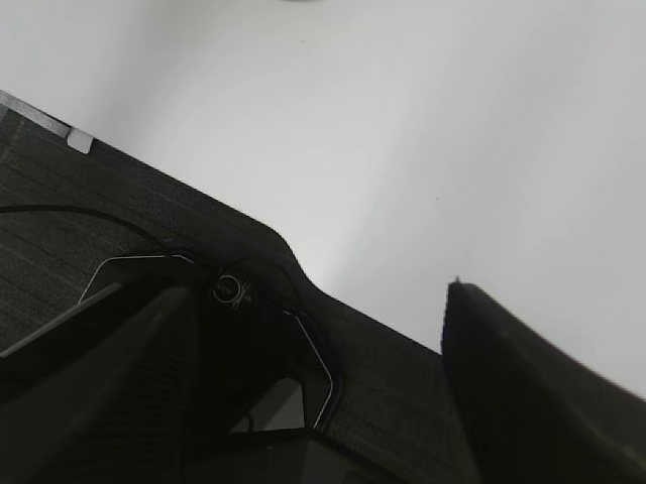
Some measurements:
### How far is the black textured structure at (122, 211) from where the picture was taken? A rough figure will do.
The range from the camera to the black textured structure at (122, 211) is 108 centimeters.

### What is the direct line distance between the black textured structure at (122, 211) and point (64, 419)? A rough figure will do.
The distance from the black textured structure at (122, 211) to point (64, 419) is 109 centimeters.

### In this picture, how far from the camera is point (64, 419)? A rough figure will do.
From the viewpoint of this photo, point (64, 419) is 7 centimeters away.

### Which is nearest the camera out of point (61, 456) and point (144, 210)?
Of point (61, 456) and point (144, 210), nearest the camera position is point (61, 456).

